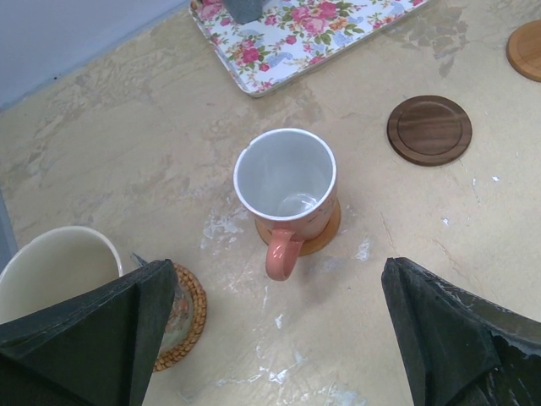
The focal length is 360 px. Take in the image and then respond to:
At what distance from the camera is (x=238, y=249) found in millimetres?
385

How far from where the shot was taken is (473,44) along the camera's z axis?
0.422 m

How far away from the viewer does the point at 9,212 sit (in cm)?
47.0

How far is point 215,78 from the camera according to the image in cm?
48.6

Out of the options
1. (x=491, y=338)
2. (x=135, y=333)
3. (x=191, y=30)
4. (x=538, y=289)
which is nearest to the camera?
(x=491, y=338)

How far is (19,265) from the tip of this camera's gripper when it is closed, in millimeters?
211

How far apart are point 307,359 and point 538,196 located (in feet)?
0.907

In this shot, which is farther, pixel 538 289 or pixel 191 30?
pixel 191 30

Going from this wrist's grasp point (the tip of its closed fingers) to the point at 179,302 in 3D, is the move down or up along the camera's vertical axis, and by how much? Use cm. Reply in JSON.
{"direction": "down", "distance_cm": 6.2}

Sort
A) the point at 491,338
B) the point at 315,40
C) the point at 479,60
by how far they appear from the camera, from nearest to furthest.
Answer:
the point at 491,338
the point at 479,60
the point at 315,40

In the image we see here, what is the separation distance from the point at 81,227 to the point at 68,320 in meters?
0.190

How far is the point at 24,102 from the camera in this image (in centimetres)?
54.2

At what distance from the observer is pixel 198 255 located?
39.3 cm

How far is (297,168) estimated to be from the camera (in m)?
0.341

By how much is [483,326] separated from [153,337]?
10.6 centimetres

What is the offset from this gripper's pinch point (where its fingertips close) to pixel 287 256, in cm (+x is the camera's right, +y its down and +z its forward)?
(1.0, 1.7, 14.6)

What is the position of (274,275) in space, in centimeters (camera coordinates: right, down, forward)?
(0.4, 5.7, 28.6)

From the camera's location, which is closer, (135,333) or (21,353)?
(21,353)

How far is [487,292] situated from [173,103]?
421 millimetres

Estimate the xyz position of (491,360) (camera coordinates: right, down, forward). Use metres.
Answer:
(0.044, 0.031, 0.068)

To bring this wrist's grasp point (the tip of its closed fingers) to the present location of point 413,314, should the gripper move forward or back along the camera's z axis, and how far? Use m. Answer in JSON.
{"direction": "back", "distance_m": 0.033}

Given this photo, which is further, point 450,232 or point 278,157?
point 450,232

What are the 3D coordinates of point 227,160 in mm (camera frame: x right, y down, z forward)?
(-49, -50, 432)

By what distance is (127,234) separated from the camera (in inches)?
16.58

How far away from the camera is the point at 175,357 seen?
13.91 inches

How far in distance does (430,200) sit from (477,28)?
0.245 m

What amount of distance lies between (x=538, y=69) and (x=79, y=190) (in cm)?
55.7
